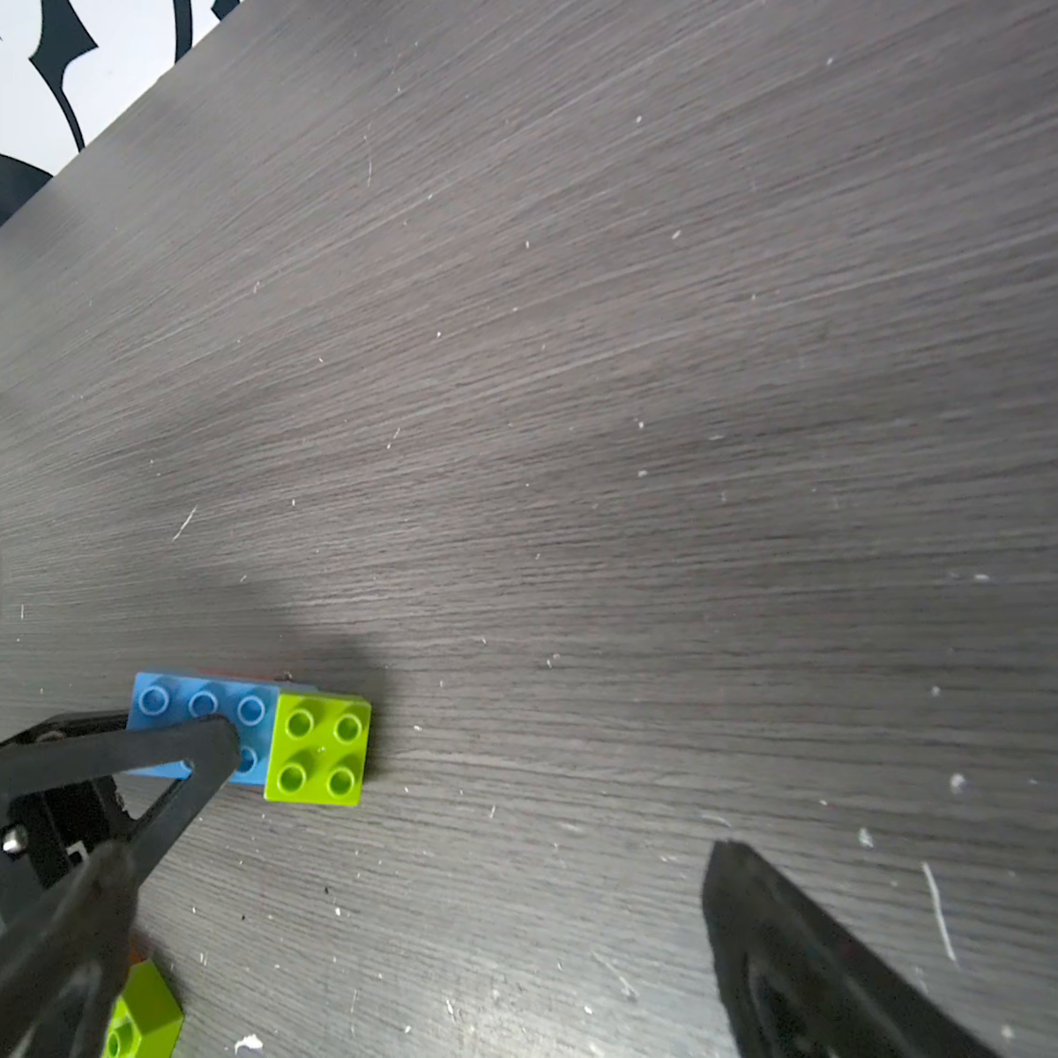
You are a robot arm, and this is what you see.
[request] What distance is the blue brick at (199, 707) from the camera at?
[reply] The depth of the blue brick at (199, 707) is 20 cm.
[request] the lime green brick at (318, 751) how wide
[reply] Edge to edge, the lime green brick at (318, 751) spans 3 cm.
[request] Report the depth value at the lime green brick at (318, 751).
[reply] Along the camera's viewing axis, the lime green brick at (318, 751) is 20 cm out.
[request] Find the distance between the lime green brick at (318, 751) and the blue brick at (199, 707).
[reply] The distance separating the lime green brick at (318, 751) and the blue brick at (199, 707) is roughly 4 cm.
